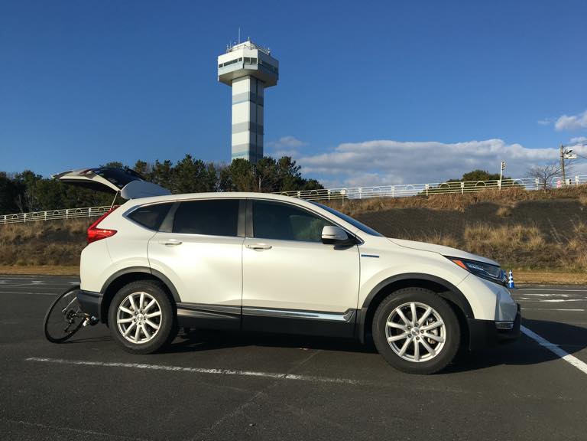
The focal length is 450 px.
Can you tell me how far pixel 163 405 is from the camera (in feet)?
12.1

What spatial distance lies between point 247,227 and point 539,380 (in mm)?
3367

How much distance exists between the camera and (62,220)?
163 ft

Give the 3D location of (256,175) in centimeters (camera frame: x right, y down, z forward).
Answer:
(-483, -582, 5831)

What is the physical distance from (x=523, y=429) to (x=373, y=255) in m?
1.99

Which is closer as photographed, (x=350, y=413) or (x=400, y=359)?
(x=350, y=413)

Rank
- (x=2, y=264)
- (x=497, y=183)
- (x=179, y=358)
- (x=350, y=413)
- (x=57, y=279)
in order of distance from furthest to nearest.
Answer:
(x=497, y=183) → (x=2, y=264) → (x=57, y=279) → (x=179, y=358) → (x=350, y=413)

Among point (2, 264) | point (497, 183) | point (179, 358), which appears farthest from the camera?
point (497, 183)

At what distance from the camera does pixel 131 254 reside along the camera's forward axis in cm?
521

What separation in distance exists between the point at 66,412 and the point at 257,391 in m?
1.55

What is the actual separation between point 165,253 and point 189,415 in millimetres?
2107

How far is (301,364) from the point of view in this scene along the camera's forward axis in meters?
4.87

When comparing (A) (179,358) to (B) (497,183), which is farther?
(B) (497,183)

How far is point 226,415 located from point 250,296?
4.98 ft

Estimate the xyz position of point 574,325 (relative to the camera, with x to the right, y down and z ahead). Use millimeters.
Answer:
(4498, 1671, 7172)

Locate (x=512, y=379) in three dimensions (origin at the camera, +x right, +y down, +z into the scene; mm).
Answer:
(2158, 1563, 4414)

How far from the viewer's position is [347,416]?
3477mm

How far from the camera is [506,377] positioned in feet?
14.6

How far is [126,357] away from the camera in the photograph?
5109 mm

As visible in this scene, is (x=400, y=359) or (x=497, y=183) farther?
(x=497, y=183)

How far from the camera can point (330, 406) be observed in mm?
3693

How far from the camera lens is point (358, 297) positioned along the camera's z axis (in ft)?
15.1

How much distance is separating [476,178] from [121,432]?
219ft
